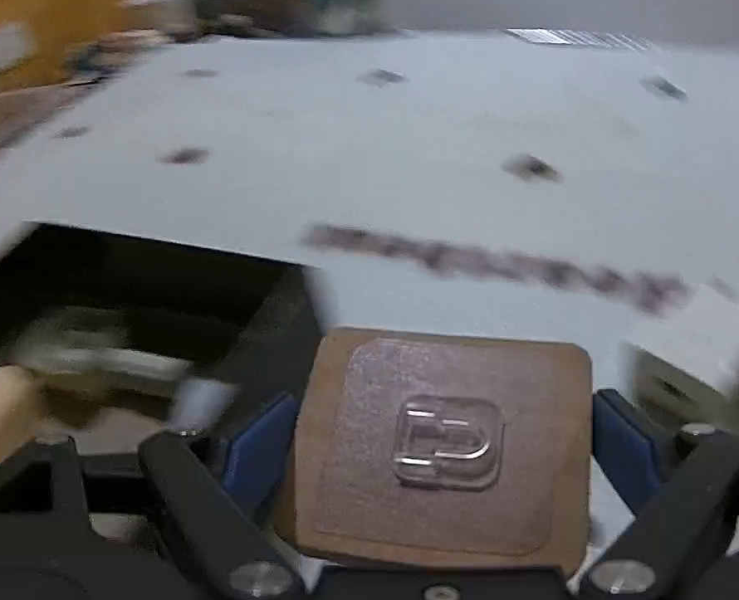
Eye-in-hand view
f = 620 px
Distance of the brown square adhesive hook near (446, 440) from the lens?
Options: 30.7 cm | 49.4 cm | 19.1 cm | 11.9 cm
11.9 cm
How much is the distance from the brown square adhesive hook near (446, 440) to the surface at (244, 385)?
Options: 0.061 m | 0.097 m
0.097 m
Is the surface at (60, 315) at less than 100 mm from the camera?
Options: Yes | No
No
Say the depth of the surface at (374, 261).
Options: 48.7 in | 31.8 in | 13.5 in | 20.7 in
13.5 in
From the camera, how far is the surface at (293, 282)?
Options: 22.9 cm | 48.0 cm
22.9 cm
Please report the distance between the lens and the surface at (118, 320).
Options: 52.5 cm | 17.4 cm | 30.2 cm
30.2 cm
